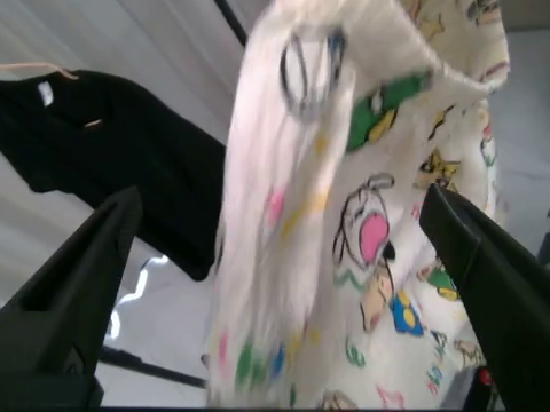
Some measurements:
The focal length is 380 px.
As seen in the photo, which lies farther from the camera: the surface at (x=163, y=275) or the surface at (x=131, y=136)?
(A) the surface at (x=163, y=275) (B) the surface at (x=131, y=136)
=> A
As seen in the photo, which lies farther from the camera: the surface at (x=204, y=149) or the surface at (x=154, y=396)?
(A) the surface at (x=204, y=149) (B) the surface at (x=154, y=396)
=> B
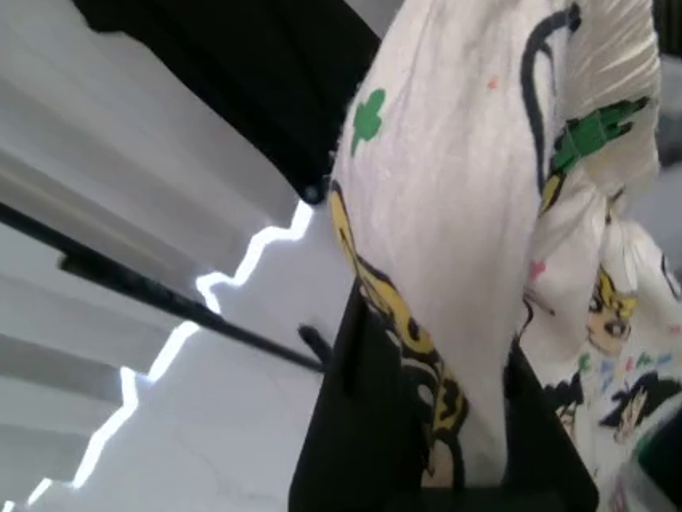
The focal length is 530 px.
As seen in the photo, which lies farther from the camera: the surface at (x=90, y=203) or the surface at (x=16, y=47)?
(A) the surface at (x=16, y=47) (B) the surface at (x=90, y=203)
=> B
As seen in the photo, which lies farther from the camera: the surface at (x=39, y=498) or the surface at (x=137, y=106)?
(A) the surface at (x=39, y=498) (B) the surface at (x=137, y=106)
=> A
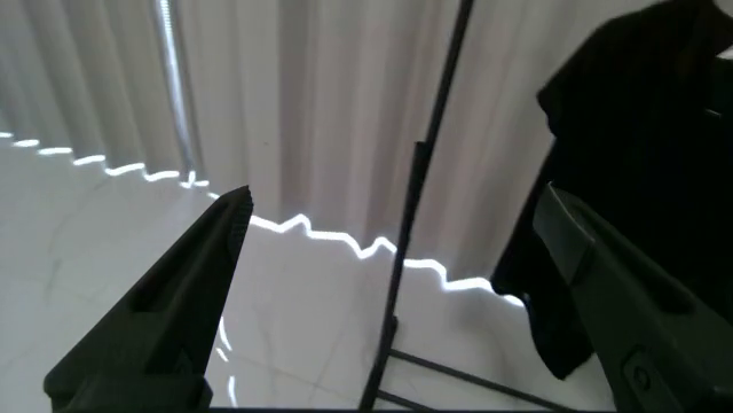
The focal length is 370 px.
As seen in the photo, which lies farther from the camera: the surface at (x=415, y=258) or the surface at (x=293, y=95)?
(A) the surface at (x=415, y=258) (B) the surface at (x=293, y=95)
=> A
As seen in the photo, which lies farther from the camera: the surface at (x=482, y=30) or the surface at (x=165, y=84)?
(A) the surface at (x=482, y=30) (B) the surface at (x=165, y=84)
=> B
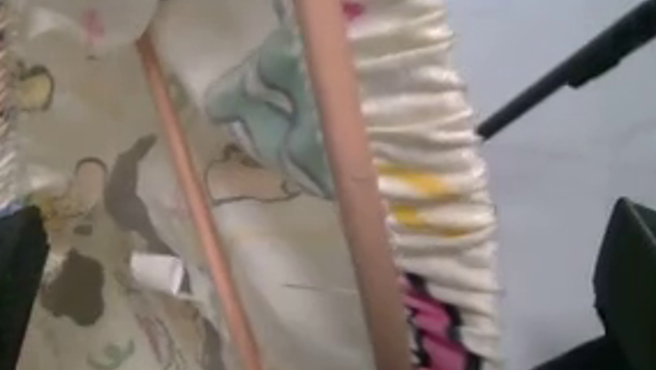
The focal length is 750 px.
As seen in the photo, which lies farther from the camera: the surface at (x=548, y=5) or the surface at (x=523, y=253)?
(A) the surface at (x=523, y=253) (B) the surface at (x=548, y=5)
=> B
